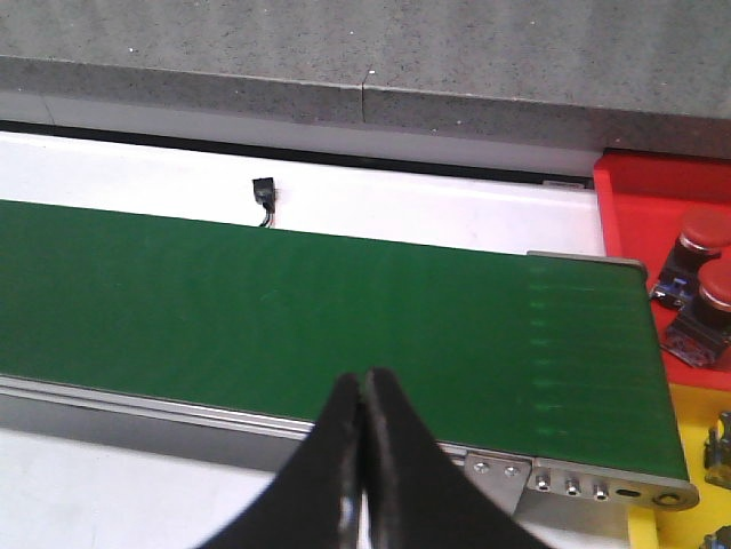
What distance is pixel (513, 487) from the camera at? The camera is 31cm from pixel (513, 487).
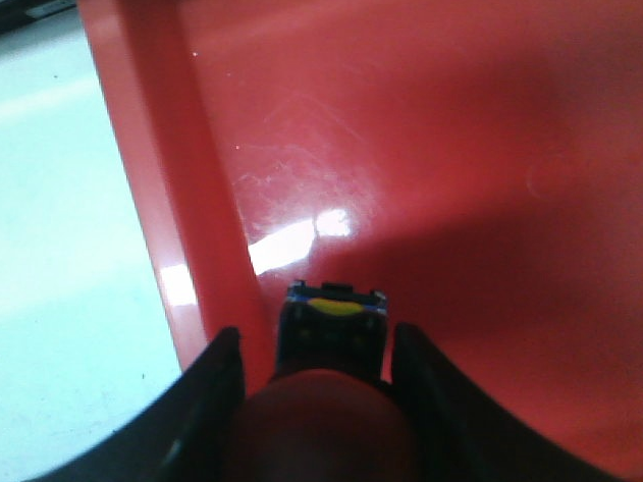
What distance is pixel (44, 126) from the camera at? The camera is 20cm from pixel (44, 126).
